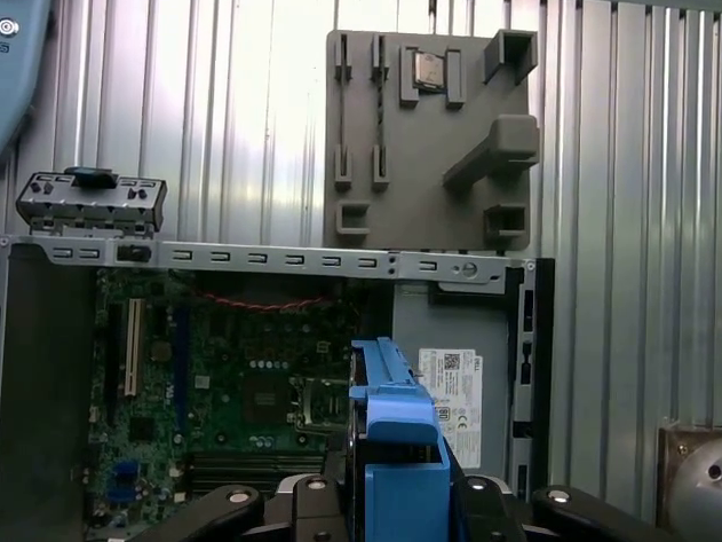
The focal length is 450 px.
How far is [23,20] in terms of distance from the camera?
40.3 cm

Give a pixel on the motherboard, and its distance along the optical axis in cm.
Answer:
(225, 398), 41.4 cm

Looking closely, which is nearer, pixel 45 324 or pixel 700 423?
pixel 45 324

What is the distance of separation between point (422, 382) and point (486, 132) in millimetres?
286

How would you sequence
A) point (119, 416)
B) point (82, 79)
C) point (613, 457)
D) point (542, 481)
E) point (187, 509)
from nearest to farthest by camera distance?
point (187, 509) < point (542, 481) < point (119, 416) < point (82, 79) < point (613, 457)

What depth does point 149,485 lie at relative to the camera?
0.406 meters

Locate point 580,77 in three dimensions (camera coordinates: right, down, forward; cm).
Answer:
(23.6, -20.7, 48.3)

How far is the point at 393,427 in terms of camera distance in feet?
0.368

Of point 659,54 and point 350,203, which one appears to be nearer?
point 350,203

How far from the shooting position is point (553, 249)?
0.472 m

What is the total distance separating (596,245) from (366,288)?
9.95 inches

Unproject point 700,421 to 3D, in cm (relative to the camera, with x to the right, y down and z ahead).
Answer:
(36.5, 16.1, 47.7)

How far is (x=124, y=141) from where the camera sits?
0.437m

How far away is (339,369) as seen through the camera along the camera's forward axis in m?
0.424

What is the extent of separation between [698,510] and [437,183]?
1.355ft

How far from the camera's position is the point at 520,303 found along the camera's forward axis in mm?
290

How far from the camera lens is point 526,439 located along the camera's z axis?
286mm

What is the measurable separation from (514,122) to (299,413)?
306mm
